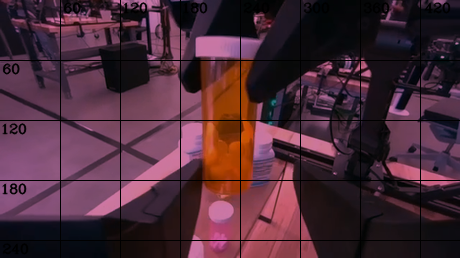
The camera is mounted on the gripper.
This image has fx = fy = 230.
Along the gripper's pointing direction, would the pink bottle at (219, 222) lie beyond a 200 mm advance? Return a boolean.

False

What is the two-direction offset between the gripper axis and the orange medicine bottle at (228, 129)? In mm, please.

12 mm left, 21 mm up

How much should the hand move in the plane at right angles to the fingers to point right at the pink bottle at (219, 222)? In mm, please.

24 mm left, 125 mm down

